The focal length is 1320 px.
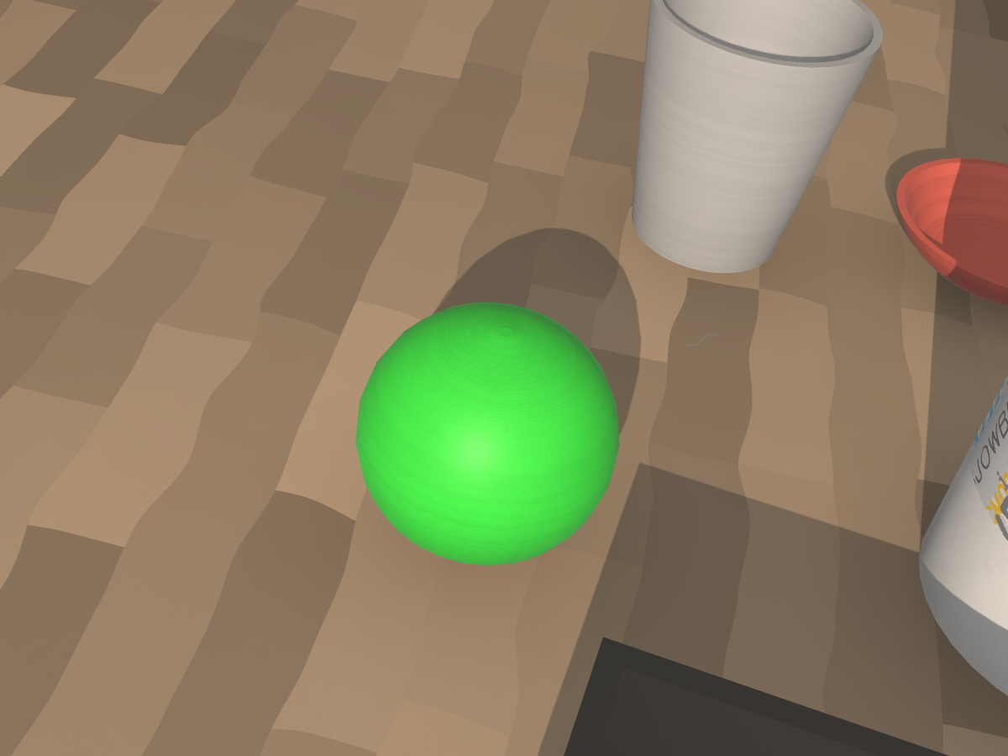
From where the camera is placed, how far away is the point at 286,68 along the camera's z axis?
1.725ft

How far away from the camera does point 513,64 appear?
1.819ft

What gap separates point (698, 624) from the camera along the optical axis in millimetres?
341

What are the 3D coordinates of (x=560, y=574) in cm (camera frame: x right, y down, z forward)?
(1.5, 5.2, 34.8)

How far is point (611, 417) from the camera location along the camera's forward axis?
32.3 centimetres

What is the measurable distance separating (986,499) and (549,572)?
112 mm

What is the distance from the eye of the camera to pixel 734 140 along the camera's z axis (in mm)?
418

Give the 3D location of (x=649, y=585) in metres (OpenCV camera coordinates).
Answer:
(0.039, 0.055, 0.349)

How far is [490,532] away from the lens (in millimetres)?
311

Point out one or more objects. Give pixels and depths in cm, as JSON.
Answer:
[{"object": "ball", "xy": [487, 433], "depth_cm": 30.2}]

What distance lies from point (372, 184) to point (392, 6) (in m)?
0.142

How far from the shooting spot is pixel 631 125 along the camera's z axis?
0.530 m

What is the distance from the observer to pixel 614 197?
48.8 cm

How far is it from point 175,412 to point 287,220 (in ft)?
0.332

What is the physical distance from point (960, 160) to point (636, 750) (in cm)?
31.7

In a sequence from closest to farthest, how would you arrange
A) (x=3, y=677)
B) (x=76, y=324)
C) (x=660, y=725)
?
(x=660, y=725), (x=3, y=677), (x=76, y=324)

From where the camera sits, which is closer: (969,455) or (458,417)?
(458,417)

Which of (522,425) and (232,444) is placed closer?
(522,425)
